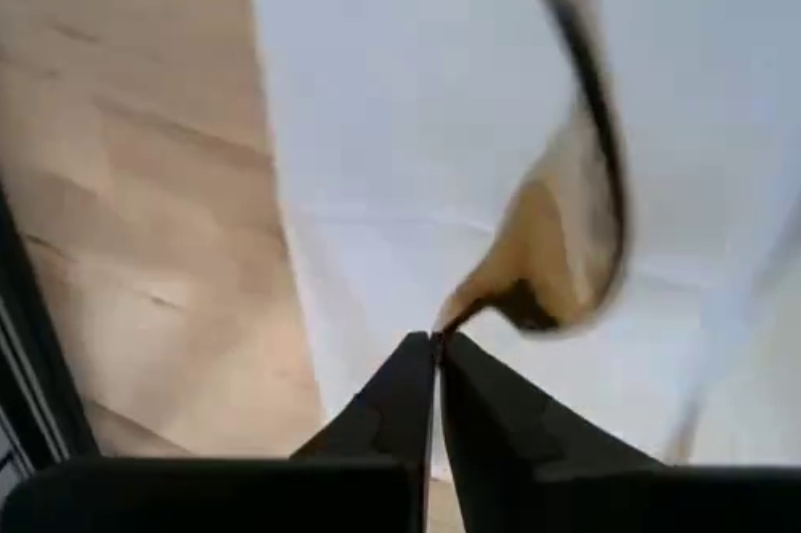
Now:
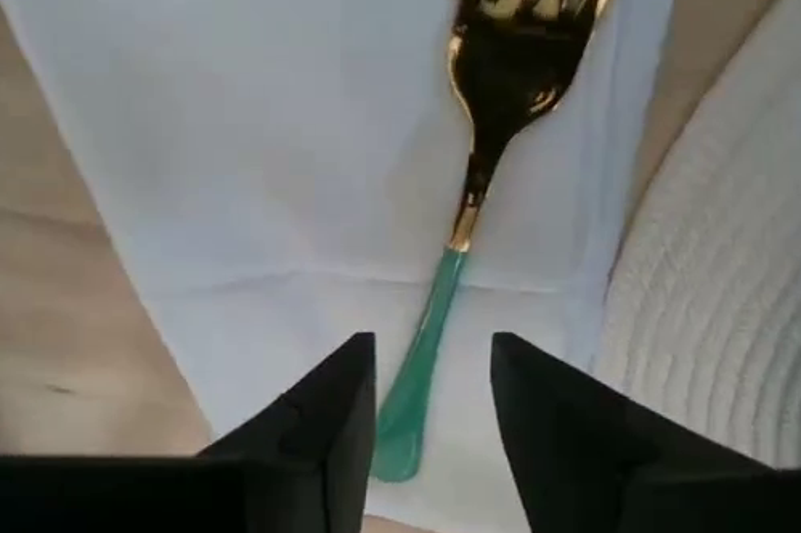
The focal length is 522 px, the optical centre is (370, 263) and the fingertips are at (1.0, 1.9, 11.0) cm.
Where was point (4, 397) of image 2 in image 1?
[103, 298]
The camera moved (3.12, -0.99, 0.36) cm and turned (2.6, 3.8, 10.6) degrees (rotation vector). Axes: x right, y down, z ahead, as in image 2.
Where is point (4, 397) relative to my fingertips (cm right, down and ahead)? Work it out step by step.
In image 1: (103, 298)
Lens distortion: small
With the camera's turn undone = (103, 298) rotated by (-2.6, -3.8, -10.6) degrees = (70, 378)
Disparity in x = 70 - 4 = 66 px
Pixels from centre = 70 - 370 = -300 px
Depth = (focal length * move right - pixels from centre * move ahead) / disparity = (522 * 3.12 - (-300) * 0.36) / 66 = (1628.64 - (-108)) / 66 = 1736.64 / 66 = 26.3 cm
Right of the camera: about -18.7 cm
Down from the camera: about 6.9 cm
From the fingertips = (right, down, depth) - fingertips = (-18.7, 6.9, 26.3) - (1.0, 1.9, 11.0) = (-19.7, 5.0, 15.3) cm
Between the fingers? no
